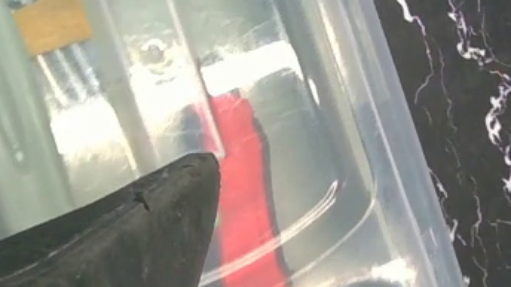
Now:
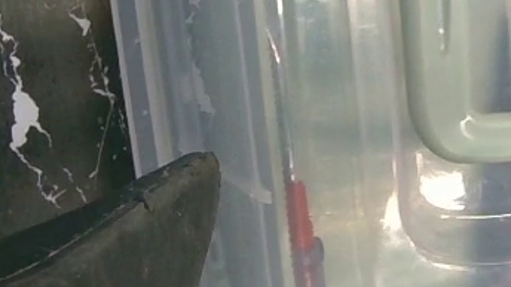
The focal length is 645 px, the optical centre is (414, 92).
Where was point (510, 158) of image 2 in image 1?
hidden
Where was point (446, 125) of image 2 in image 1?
hidden
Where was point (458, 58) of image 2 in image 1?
[43, 170]
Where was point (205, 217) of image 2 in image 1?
on the gripper
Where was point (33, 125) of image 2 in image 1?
out of view
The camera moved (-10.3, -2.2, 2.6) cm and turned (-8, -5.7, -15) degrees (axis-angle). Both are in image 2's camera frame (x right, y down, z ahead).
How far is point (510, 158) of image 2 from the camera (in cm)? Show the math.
Match in image 1: hidden, so can't triangulate
Depth ≈ 19.1 cm
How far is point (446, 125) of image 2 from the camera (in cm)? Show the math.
Match in image 1: hidden, so can't triangulate
Depth ≈ 17.9 cm
